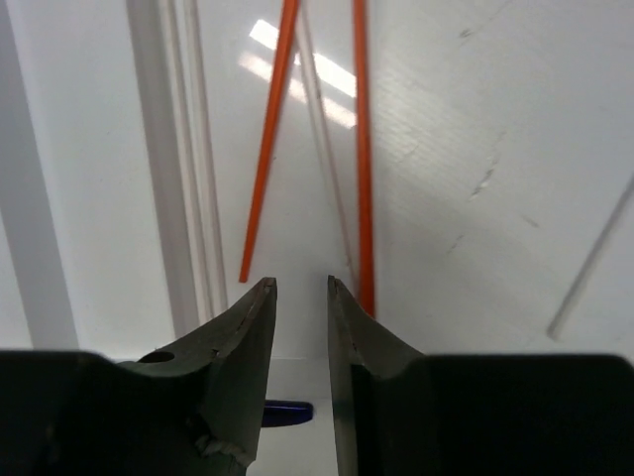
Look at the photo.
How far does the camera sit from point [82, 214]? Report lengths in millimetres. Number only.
216

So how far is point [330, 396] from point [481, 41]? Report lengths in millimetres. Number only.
204

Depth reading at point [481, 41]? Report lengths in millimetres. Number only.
179

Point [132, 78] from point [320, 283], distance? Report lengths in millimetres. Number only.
143

